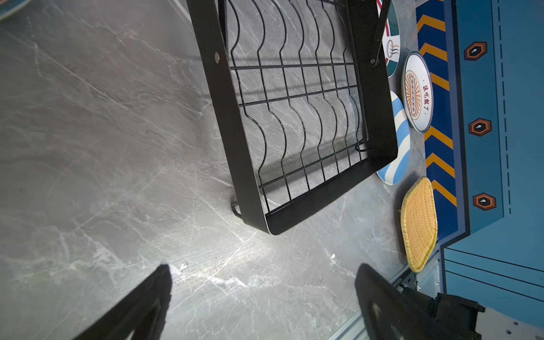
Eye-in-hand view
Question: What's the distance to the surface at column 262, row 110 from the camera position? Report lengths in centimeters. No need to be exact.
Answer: 25

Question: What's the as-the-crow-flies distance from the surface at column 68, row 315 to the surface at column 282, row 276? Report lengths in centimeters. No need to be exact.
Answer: 22

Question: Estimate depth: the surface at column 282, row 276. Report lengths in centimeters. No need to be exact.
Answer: 27

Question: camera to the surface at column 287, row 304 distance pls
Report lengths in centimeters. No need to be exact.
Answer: 27

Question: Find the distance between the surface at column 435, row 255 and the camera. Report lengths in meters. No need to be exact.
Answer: 0.61

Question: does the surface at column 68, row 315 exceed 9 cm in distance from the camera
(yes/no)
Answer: yes

